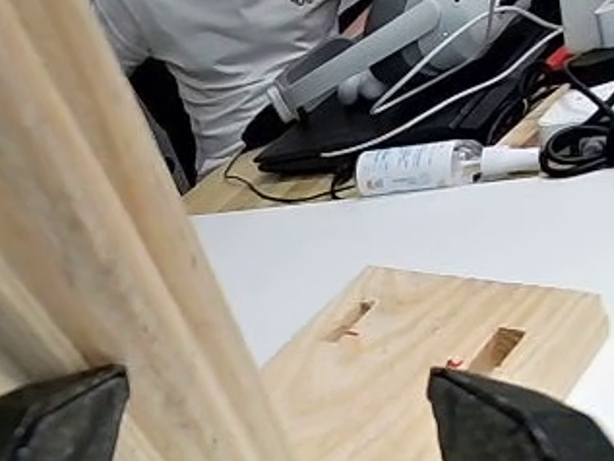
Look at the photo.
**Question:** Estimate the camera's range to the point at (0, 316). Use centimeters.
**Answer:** Approximately 8.2 centimetres.

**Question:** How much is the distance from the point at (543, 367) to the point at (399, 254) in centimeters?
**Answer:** Approximately 18.8 centimetres.

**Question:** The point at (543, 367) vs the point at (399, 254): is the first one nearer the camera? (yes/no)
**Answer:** Yes.

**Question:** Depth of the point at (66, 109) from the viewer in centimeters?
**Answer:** Approximately 8.1 centimetres.

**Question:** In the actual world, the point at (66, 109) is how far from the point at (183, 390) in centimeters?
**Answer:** Approximately 5.4 centimetres.

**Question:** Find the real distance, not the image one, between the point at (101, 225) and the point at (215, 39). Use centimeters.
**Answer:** Approximately 118.8 centimetres.

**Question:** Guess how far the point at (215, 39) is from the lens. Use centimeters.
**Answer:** Approximately 121.1 centimetres.

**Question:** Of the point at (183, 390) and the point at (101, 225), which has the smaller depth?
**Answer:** The point at (101, 225).

